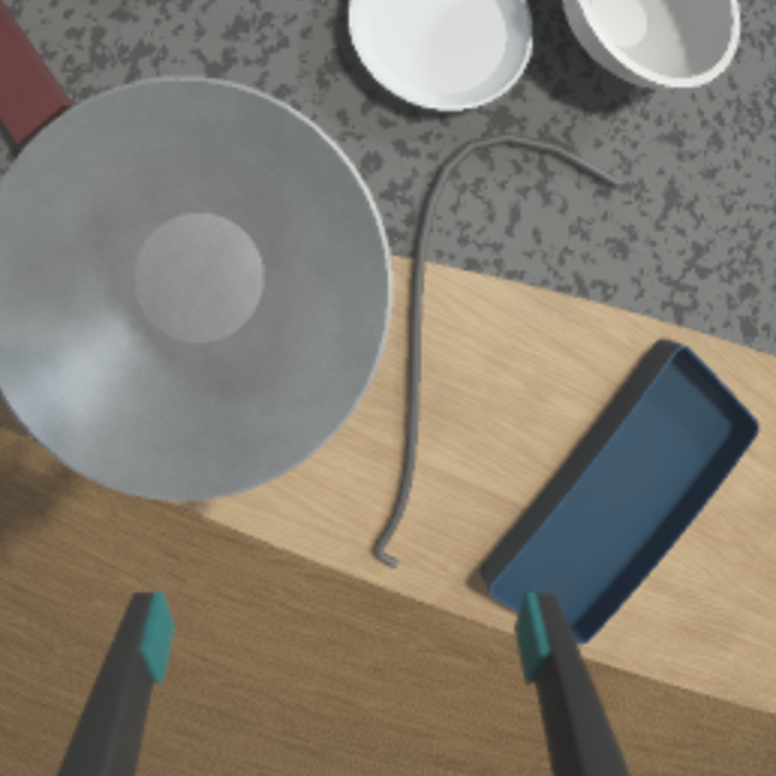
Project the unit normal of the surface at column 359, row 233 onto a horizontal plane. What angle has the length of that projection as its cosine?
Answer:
32°.
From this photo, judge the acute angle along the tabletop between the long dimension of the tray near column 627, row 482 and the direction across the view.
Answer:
54°.
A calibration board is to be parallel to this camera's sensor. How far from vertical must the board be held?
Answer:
73°.
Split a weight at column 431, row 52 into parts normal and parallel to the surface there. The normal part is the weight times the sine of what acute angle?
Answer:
90°.
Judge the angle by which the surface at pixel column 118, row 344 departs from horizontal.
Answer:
54°.
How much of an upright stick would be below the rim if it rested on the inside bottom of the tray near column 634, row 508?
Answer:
0.02 m.
